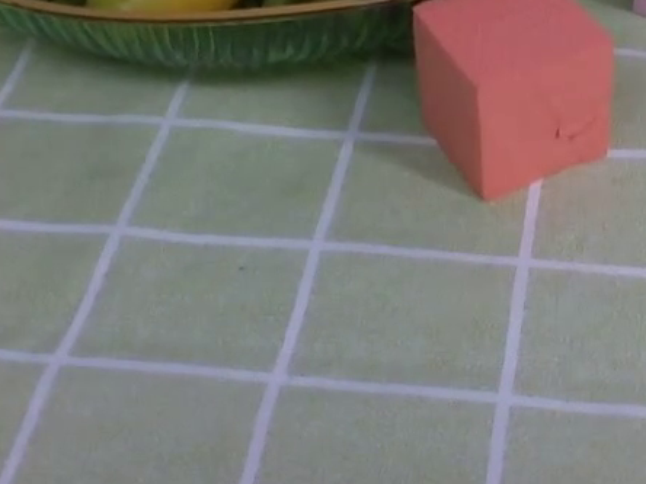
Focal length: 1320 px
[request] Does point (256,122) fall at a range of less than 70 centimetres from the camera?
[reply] Yes
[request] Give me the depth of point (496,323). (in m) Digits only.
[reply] 0.28
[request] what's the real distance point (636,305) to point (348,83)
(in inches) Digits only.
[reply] 4
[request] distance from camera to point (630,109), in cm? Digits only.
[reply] 33
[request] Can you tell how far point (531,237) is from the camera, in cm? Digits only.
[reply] 30
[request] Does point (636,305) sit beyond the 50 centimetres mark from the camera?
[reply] No
